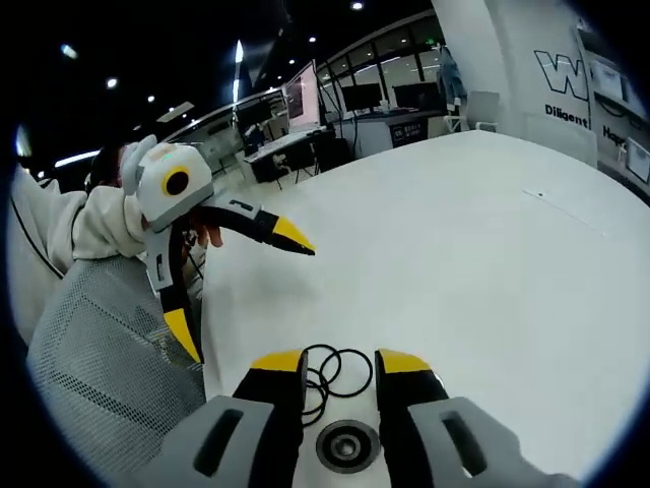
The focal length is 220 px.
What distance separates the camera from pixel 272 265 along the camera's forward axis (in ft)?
0.974

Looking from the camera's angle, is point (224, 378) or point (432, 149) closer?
point (224, 378)

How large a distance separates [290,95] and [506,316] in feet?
3.135

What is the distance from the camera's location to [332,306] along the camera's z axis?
0.703 feet

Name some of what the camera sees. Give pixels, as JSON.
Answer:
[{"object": "wheel", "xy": [342, 445]}]

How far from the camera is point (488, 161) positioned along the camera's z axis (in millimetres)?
416

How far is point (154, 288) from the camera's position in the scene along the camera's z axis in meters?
0.137

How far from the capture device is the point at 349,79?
343.6cm

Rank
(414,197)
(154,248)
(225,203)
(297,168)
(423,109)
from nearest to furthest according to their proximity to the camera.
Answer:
(154,248)
(225,203)
(414,197)
(423,109)
(297,168)

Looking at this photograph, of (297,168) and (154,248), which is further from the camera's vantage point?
(297,168)

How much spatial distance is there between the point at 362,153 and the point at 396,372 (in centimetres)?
255.3

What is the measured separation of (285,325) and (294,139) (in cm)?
58.7

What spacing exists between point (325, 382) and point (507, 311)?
0.571 ft

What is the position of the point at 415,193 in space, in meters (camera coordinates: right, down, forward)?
(0.146, -0.101, 0.356)

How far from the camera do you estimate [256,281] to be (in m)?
0.279

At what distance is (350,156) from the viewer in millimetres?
2446

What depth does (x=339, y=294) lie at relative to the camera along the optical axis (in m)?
0.225

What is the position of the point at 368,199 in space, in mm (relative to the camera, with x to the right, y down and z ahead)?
(62, -91, 380)
